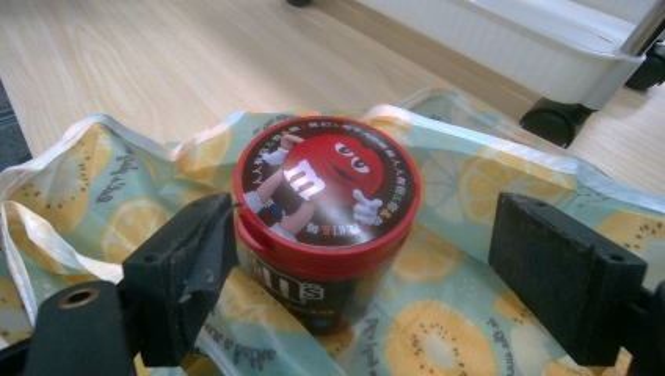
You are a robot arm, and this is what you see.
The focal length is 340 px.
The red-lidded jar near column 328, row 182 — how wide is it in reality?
Close to 59 mm.

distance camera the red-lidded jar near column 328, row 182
Approximately 114 mm.

